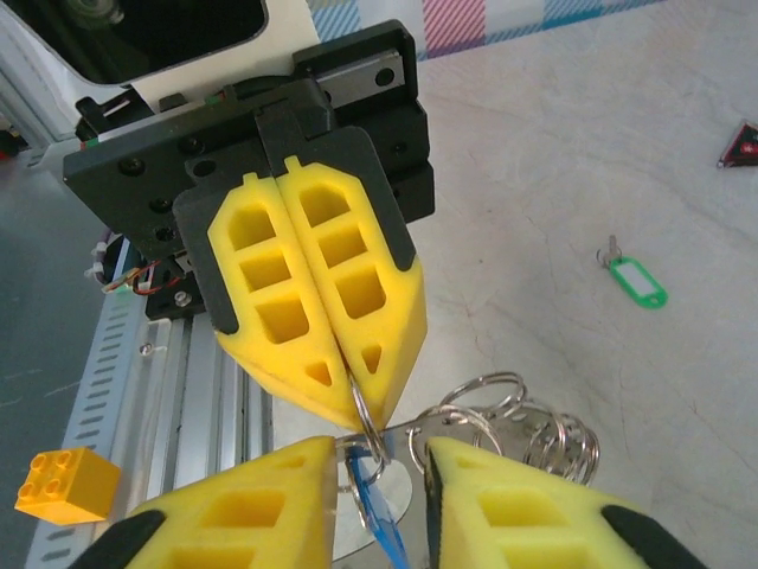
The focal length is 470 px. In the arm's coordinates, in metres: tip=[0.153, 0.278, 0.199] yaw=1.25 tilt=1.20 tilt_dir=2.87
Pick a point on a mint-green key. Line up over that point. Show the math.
Mint-green key: pixel (635, 282)
Where the gripper would land: below the image
Gap right in the image ≈ 0.163 m
Gap up in the image ≈ 0.189 m
Image right, in the arm's axes = (cos(yaw), sin(yaw)) = (cos(1.25), sin(1.25)) = (0.315, 0.949)
Image up, in the arm's axes = (-sin(yaw), cos(yaw)) = (-0.949, 0.315)
Move = gap right × image right + gap up × image up = 0.163 × (0.315, 0.949) + 0.189 × (-0.949, 0.315) = (-0.128, 0.214) m
Goal = tip + move = (0.153, 0.278) + (-0.128, 0.214) = (0.025, 0.492) m
Length of the move = √((-0.128)² + 0.214²) = 0.249 m
Lined up before the move (within 0.02 m)? 0.249 ≥ 0.02, so no
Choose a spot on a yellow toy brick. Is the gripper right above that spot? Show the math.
Yellow toy brick: pixel (65, 486)
Where the gripper would land: below the image
Gap right in the image ≈ -0.200 m
Gap up in the image ≈ 0.056 m
Image right, in the arm's axes = (cos(yaw), sin(yaw)) = (cos(1.25), sin(1.25)) = (0.315, 0.949)
Image up, in the arm's axes = (-sin(yaw), cos(yaw)) = (-0.949, 0.315)
Move = gap right × image right + gap up × image up = -0.200 × (0.315, 0.949) + 0.056 × (-0.949, 0.315) = (-0.116, -0.172) m
Goal = tip + move = (0.153, 0.278) + (-0.116, -0.172) = (0.037, 0.106) m
Length of the move = √((-0.116)² + (-0.172)²) = 0.207 m
Lined up (within 0.02 m)? 0.207 ≥ 0.02, so no
